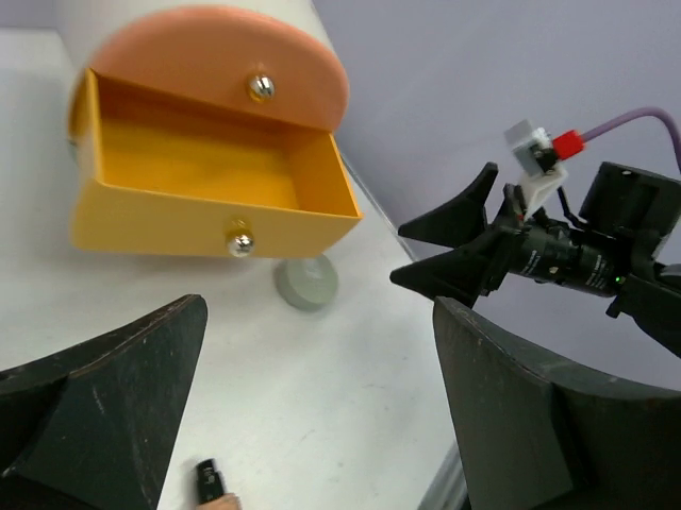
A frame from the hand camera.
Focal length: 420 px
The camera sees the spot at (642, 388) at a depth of seven centimetres.
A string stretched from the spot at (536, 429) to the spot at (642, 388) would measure two centimetres.
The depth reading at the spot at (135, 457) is ten centimetres.
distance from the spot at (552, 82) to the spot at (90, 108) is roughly fifty-five centimetres
